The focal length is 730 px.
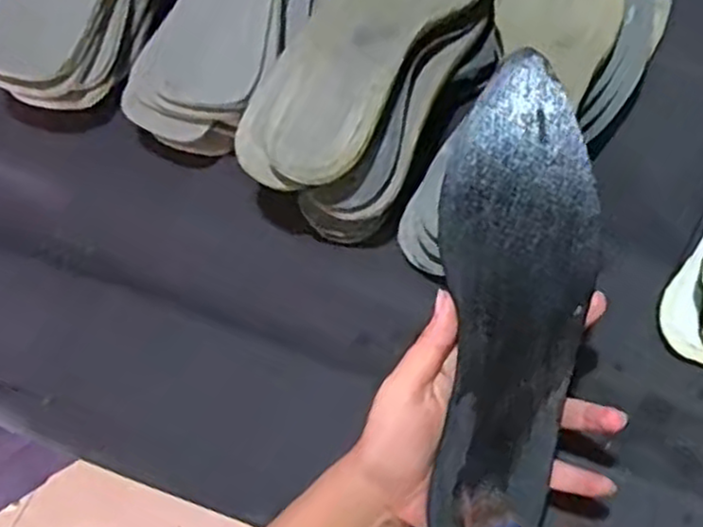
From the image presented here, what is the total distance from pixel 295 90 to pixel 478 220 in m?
0.13

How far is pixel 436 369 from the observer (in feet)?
1.16

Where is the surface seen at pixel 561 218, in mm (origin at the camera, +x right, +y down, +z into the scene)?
(105, -22, 345)

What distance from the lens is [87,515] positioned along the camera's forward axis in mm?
1382

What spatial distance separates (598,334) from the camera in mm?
417

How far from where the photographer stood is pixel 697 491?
0.38 meters

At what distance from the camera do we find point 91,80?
496 millimetres

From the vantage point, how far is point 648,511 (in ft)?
1.23

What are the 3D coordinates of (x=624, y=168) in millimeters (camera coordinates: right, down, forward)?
(185, -63, 465)

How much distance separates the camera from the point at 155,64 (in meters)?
0.47

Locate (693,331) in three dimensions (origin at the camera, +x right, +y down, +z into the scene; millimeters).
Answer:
(206, 40, 401)

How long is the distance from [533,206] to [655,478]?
0.18m

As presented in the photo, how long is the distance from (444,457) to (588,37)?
275 mm

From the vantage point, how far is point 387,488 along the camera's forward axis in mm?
350

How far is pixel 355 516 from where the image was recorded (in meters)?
0.35
